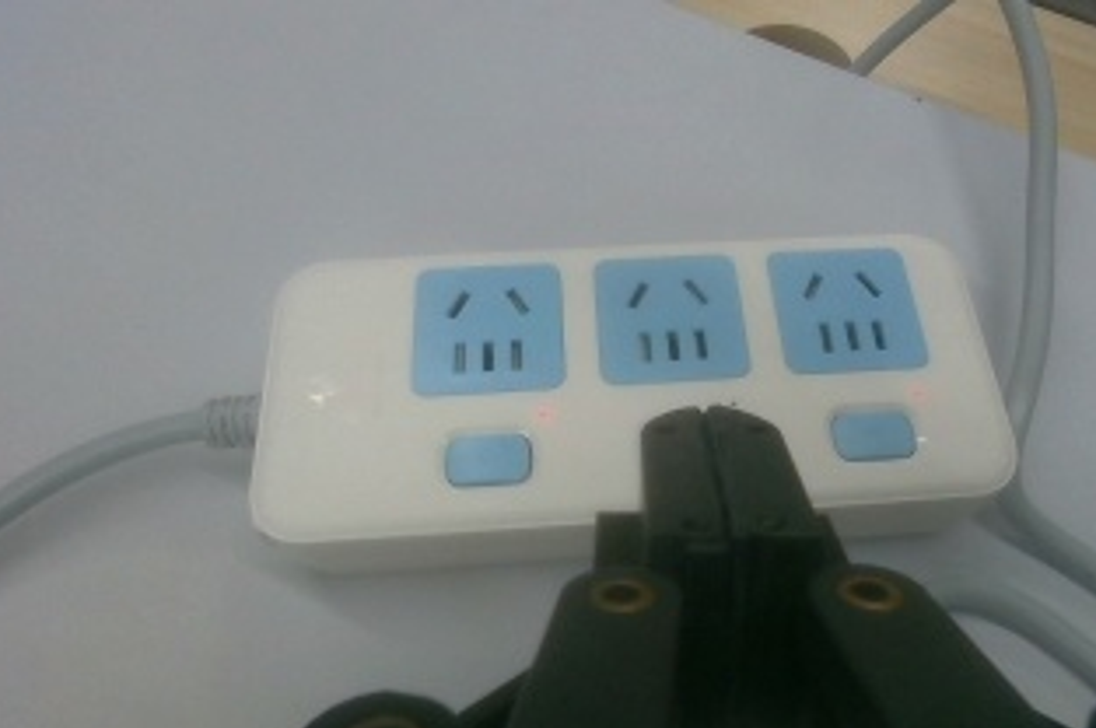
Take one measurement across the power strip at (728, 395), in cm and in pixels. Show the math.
Actual size ~ 16.4 cm
Edges: (259, 420), (993, 382)
Apparent size = sqrt((993 - 259)**2 + (420 - 382)**2) = 735 px
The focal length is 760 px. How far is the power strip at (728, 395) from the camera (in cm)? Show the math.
Depth = focal length * actual size / apparent size = 760 * 16.4 / 735 = 17.0 cm
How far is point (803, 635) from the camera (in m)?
0.075
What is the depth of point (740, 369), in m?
0.172
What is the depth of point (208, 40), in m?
0.254
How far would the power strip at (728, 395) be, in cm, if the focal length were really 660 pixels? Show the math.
Depth = focal length * actual size / apparent size = 660 * 16.4 / 735 = 14.7 cm
